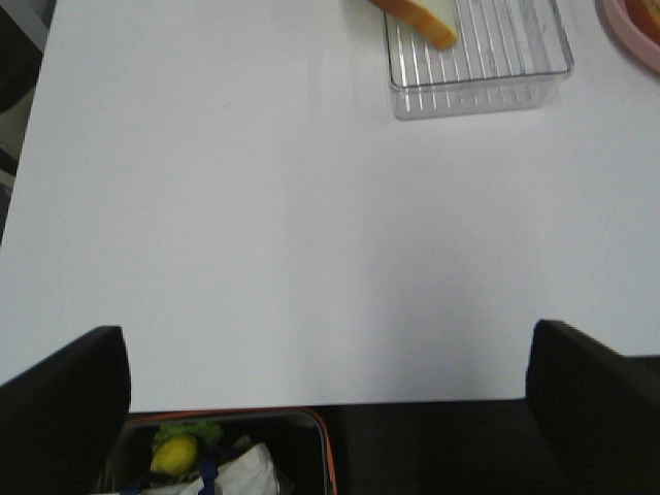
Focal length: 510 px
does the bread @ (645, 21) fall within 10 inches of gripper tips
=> No.
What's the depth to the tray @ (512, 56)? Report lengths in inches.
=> Roughly 17.0 inches.
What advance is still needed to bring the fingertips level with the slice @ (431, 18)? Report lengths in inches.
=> Roughly 13.1 inches.
